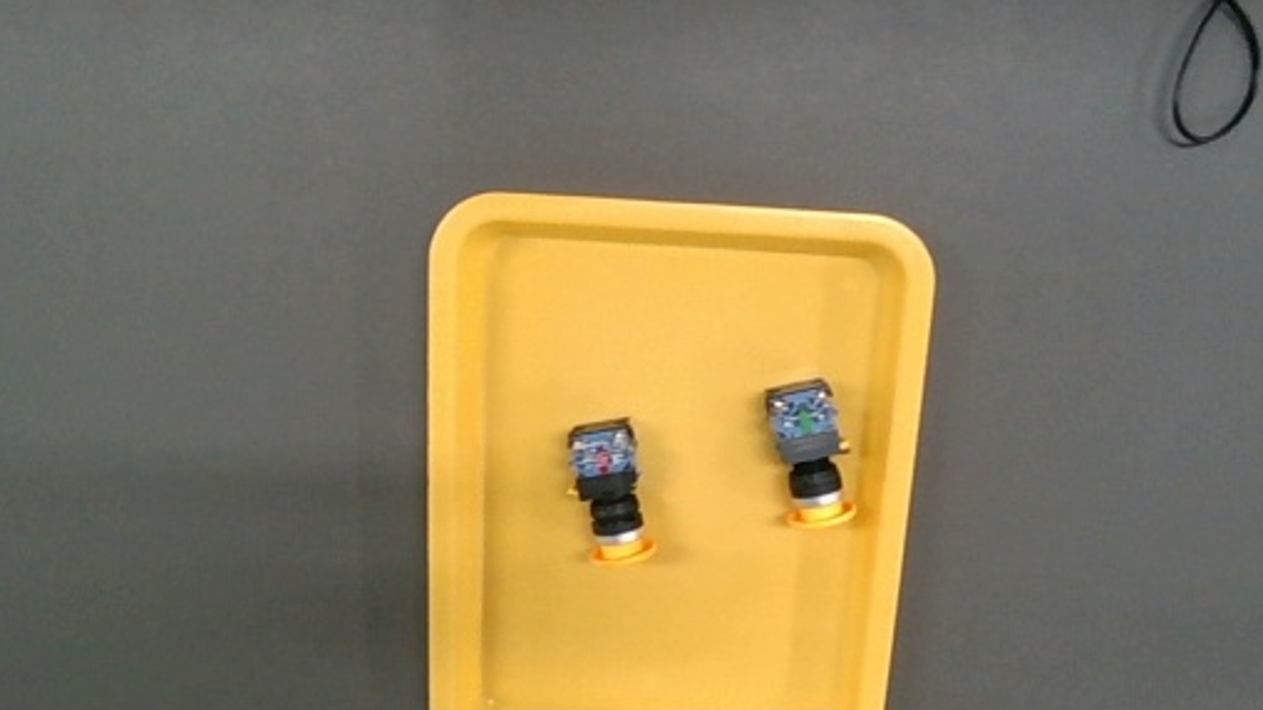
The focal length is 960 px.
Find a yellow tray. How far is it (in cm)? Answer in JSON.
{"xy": [725, 659], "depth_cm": 57.9}
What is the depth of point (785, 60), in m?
0.50
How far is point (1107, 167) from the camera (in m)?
0.51
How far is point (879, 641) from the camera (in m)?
0.55
